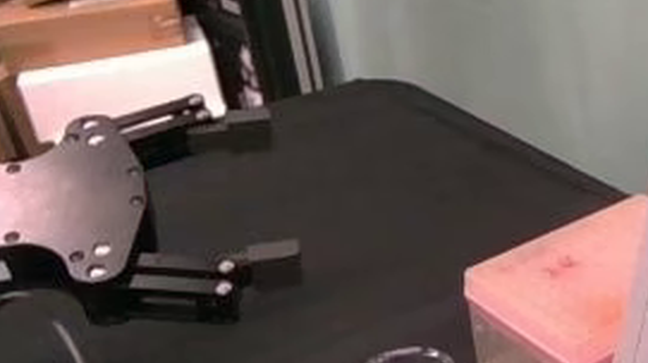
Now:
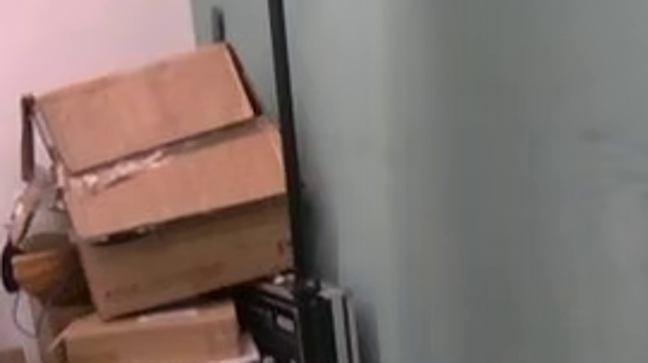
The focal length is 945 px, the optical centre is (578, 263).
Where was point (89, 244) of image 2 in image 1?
out of view
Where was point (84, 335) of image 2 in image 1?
[11, 23]
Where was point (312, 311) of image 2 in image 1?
out of view
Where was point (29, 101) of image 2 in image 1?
out of view
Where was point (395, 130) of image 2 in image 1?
out of view
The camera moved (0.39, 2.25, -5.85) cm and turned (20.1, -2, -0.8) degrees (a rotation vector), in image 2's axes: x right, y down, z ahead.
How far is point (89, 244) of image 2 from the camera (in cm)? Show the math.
Match in image 1: out of view, so can't triangulate
Depth ≈ 167.4 cm
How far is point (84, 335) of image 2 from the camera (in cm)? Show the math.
Match in image 1: (11, 23)
Lens distortion: too large to triangulate
Depth ≈ 165.3 cm
